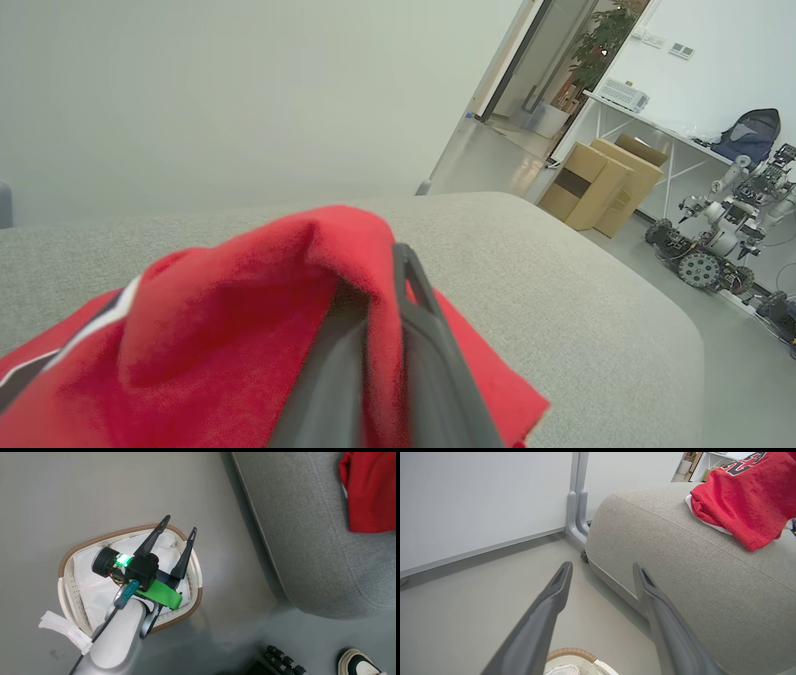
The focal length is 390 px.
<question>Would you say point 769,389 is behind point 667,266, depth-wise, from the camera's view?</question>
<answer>no</answer>
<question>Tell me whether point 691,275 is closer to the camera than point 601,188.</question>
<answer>no</answer>
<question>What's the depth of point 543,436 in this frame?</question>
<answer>0.31 m</answer>
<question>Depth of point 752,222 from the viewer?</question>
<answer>2.69 m</answer>
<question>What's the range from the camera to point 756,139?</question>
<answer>2.72 m</answer>
